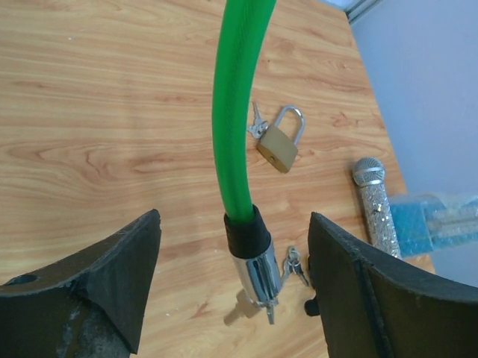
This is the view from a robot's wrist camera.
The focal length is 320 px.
With respect to the fingers, the glittery silver microphone at (x=376, y=205) is located on the right.
To be level with the glittery silver microphone at (x=376, y=205), the gripper must still advance 8.3 inches.
Centering the tool tip on the brass padlock at (x=278, y=145) calls for a sideways translation of 2.3 inches to the right.
The axial distance from the jaws to the brass padlock at (x=278, y=145) is 9.3 inches.
